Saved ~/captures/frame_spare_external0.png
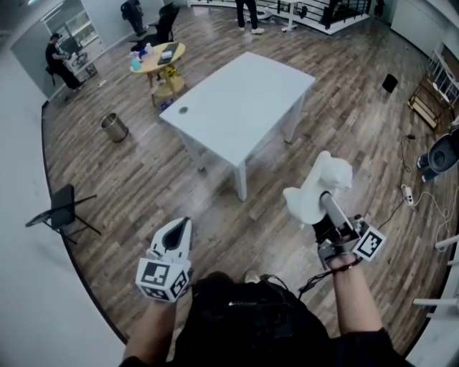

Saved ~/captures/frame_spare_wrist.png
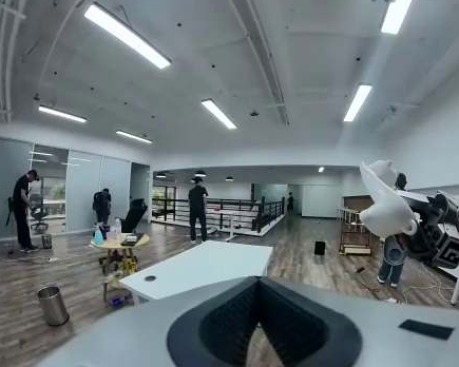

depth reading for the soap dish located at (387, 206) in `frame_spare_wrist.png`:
0.6 ft
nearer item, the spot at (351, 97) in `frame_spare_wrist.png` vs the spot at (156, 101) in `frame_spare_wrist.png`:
the spot at (351, 97) in `frame_spare_wrist.png`
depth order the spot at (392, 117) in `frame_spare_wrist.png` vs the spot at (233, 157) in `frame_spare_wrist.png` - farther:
the spot at (233, 157) in `frame_spare_wrist.png`
